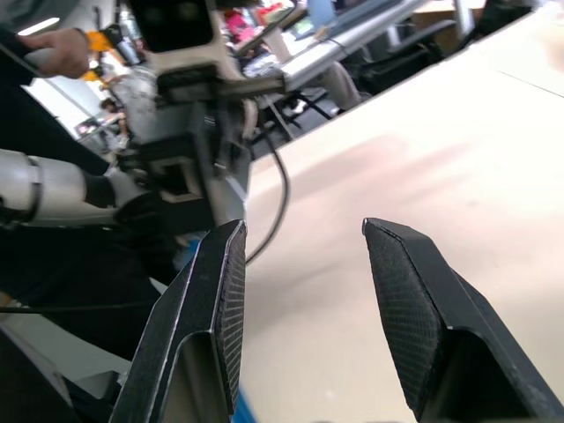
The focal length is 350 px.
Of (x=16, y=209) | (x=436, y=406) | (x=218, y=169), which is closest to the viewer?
(x=436, y=406)

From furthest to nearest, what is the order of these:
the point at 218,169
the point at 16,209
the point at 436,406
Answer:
the point at 16,209 → the point at 218,169 → the point at 436,406

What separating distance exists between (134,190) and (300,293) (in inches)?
7.74

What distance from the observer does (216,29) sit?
18.5 cm

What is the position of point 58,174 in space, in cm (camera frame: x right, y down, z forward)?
(-19.3, -3.2, 30.4)

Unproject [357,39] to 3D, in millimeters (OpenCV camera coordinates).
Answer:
(259, -558, 1122)

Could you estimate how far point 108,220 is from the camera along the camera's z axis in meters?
0.349

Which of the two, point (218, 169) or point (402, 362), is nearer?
point (402, 362)

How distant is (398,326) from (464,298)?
0.057ft

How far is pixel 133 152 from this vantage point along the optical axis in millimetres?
173

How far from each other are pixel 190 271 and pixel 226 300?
1.0 cm

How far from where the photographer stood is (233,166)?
0.215m

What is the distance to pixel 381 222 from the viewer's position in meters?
0.089

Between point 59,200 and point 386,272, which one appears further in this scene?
point 59,200

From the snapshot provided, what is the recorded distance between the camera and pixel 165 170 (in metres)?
0.172

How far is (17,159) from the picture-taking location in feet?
0.932

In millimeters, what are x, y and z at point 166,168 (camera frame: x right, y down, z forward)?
(-55, -21, 172)

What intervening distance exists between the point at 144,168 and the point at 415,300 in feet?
0.479

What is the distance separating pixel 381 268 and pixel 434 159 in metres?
0.328

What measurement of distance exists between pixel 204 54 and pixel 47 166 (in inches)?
7.84

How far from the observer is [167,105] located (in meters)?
0.192

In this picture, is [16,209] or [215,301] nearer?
[215,301]

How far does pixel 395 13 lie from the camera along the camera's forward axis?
1103mm
